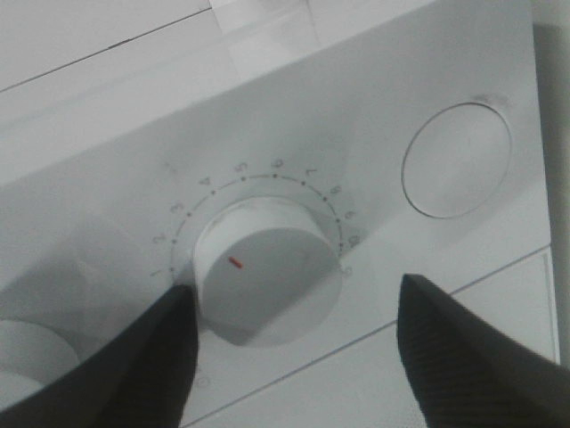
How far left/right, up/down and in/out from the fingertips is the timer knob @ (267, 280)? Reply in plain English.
It's 0.005 m left, 0.015 m up and 0.008 m back.
